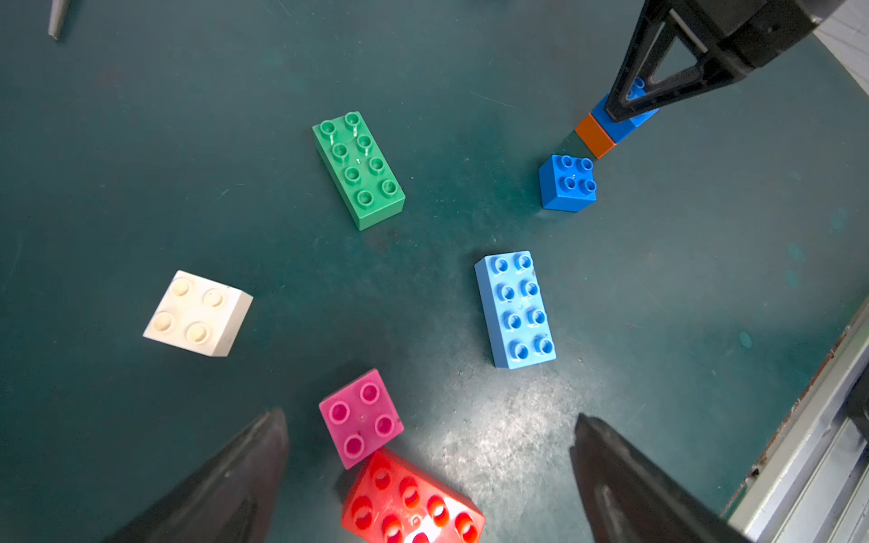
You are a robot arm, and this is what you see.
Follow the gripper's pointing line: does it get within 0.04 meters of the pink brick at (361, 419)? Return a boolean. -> False
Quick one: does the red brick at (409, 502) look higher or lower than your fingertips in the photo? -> Lower
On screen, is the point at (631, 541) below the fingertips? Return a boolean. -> True
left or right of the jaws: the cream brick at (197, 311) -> left
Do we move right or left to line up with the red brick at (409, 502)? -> left
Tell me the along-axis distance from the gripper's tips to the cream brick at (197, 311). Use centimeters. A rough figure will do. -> 6
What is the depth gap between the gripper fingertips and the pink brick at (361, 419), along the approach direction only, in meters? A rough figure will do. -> 0.04
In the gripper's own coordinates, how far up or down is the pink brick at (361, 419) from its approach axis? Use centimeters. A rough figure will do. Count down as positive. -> 4
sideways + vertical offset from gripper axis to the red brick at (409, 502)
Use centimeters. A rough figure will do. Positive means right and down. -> -1, 7
